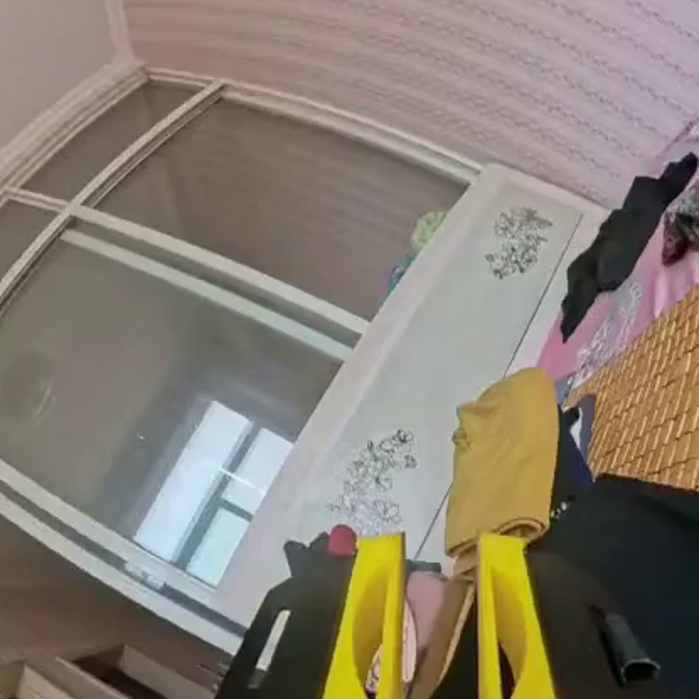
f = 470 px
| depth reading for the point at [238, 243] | 6 feet |
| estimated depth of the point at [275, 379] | 5 feet |
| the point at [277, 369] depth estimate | 5 feet |
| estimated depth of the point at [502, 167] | 6 feet |
